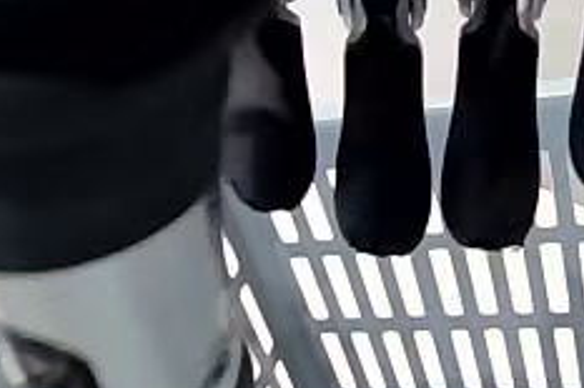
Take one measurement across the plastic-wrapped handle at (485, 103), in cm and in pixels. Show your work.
Actual size ≈ 1.3 cm
Edge pixels: (454, 103), (535, 103)
Size in the image = 535 - 454 = 81 px
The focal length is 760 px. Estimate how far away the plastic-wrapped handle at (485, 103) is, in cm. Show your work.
Depth = focal length * actual size / size in the image = 760 * 1.3 / 81 = 12.2 cm
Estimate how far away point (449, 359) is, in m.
0.345
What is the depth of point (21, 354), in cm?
7.9
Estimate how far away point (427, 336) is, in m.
0.364
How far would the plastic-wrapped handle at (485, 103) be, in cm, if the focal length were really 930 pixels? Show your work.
Depth = focal length * actual size / size in the image = 930 * 1.3 / 81 = 14.9 cm
